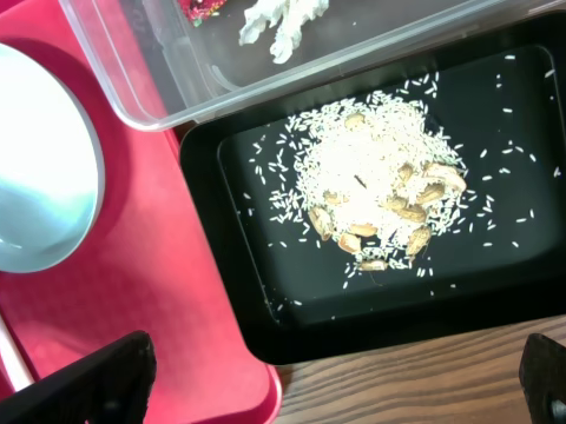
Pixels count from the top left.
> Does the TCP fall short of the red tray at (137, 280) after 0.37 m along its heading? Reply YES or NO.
NO
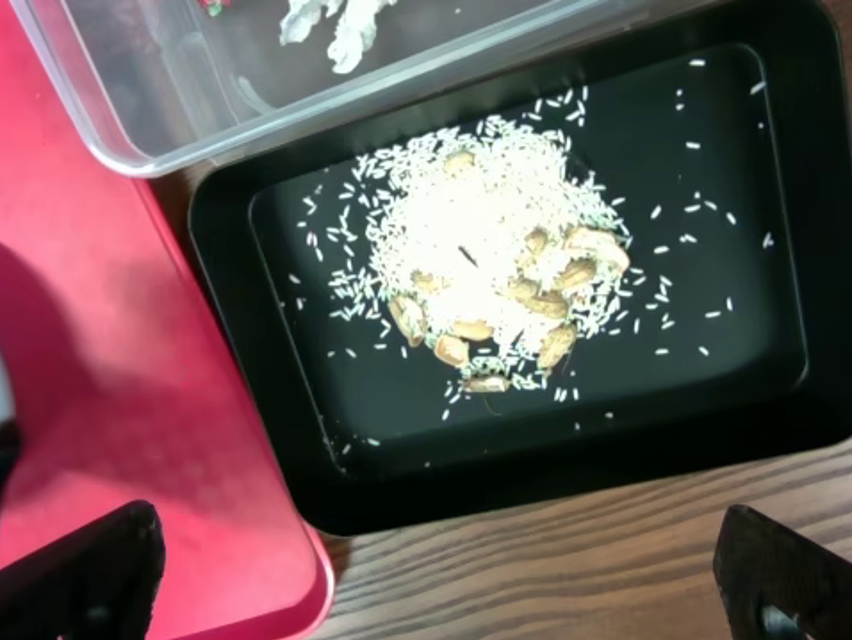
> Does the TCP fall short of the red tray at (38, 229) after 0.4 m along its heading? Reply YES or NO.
NO
